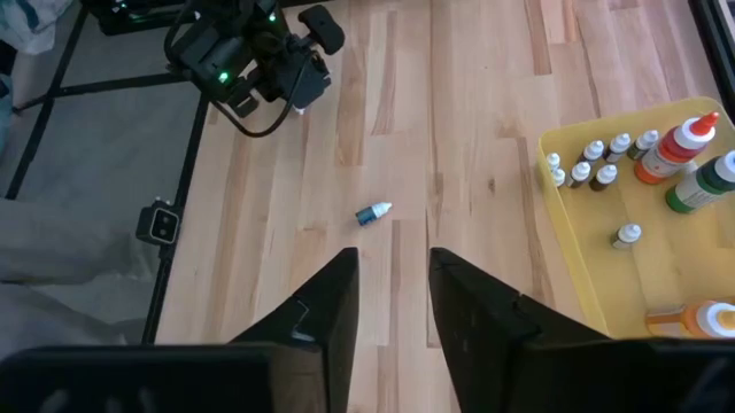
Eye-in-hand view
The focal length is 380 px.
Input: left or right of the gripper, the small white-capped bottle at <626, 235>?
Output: right
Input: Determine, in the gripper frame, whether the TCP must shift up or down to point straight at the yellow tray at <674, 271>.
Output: down
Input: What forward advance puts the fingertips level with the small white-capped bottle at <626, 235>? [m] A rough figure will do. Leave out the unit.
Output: 0.26
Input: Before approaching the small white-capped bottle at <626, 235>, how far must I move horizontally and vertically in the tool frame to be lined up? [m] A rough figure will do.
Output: right 0.27; down 0.11
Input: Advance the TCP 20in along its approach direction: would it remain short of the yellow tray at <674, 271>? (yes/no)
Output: no
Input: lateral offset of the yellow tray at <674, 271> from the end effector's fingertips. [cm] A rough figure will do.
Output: right 32
